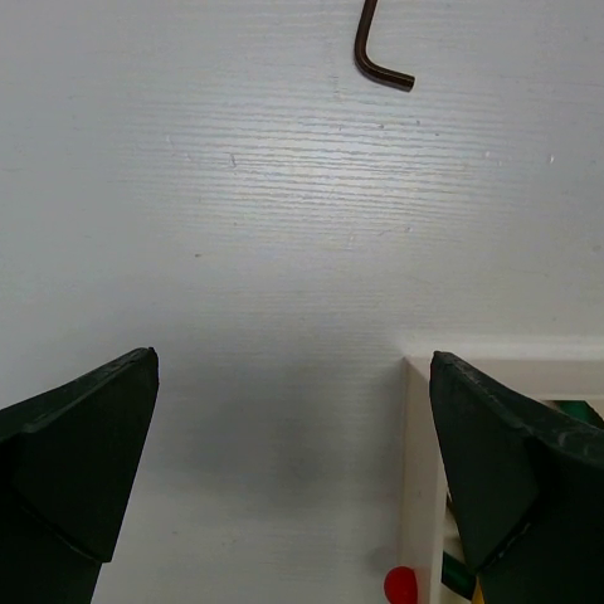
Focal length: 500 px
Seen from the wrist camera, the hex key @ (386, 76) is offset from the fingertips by four centimetres to the right.
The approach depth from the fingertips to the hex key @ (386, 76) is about seventeen centimetres.
